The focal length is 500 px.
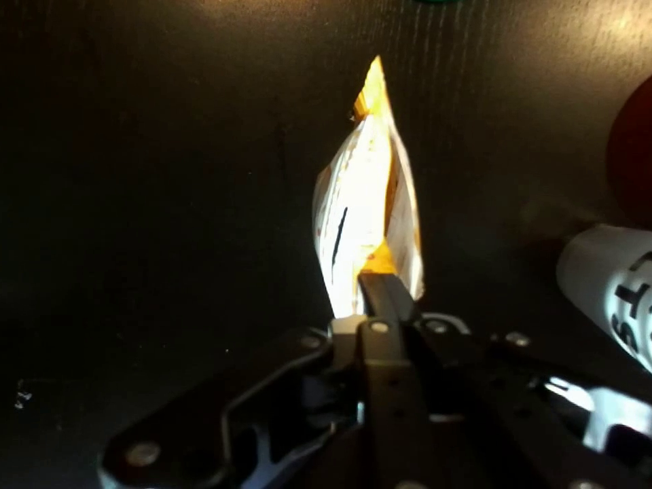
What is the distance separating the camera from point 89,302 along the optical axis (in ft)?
1.165

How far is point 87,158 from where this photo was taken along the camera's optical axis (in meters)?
0.331

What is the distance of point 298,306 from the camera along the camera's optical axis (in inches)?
14.31

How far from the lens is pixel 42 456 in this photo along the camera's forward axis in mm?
383

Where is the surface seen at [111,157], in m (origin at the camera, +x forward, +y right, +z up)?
(0.332, -0.147, 0.059)

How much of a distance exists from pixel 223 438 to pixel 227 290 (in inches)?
10.77

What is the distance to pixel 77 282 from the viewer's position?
1.152 feet

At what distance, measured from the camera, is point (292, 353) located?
11.5 centimetres

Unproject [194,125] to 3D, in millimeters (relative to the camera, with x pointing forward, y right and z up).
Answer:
(330, -89, 80)

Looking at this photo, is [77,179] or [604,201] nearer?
[77,179]

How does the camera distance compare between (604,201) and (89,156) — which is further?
(604,201)

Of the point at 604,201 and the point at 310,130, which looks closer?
the point at 310,130

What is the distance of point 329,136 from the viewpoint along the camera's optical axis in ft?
1.104

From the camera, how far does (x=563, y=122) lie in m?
0.343

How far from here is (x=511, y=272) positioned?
366 millimetres

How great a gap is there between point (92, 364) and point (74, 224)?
108mm

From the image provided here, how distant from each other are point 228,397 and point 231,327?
0.899ft

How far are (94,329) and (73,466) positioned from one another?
0.121m

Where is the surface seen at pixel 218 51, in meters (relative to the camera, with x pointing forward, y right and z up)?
(0.321, -0.070, 0.125)

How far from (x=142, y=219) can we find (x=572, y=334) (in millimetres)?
323

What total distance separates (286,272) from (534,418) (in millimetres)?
276
